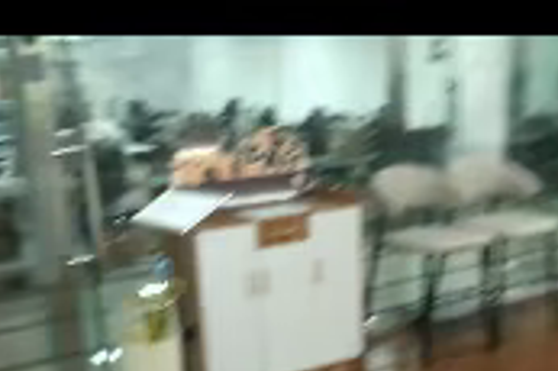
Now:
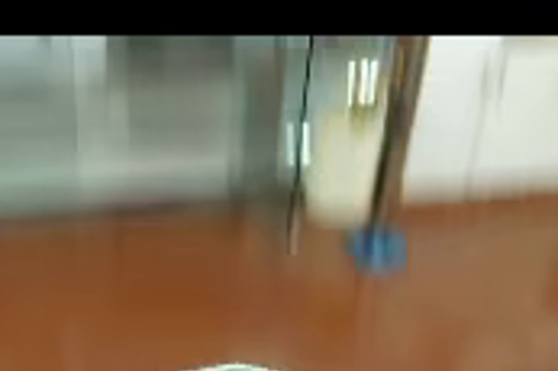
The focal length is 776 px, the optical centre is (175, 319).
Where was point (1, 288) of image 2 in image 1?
out of view
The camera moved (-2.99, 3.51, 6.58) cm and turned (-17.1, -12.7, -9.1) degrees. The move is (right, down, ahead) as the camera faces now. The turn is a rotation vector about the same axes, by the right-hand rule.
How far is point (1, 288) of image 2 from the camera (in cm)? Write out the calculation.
Match in image 1: out of view, so can't triangulate
Depth ≈ 124.5 cm
